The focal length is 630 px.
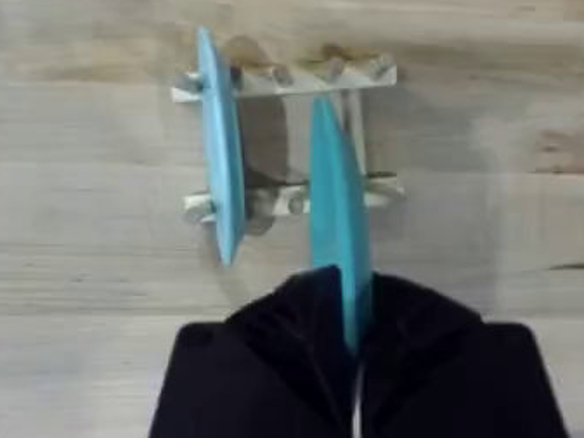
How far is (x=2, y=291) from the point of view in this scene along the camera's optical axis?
1.275 feet

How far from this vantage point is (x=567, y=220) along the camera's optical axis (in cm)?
38.3

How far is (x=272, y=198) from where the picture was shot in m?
0.366

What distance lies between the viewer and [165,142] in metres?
0.378

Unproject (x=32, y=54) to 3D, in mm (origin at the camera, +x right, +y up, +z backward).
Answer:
(-144, 92, -372)

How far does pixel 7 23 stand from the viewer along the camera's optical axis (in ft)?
1.212

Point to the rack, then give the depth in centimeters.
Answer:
(290, 134), 37.4 centimeters

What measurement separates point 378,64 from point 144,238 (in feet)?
0.557

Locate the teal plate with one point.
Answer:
(337, 220)

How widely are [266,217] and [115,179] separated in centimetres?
9.0

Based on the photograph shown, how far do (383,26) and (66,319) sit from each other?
10.06 inches

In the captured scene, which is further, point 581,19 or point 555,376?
point 555,376

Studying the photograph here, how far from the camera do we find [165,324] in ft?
1.283

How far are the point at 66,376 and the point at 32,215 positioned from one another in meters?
0.099

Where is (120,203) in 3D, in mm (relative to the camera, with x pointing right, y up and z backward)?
(-99, 9, -382)

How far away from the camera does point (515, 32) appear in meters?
0.369

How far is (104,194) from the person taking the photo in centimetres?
38.2

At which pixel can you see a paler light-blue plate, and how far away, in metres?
[217,142], 0.288 metres
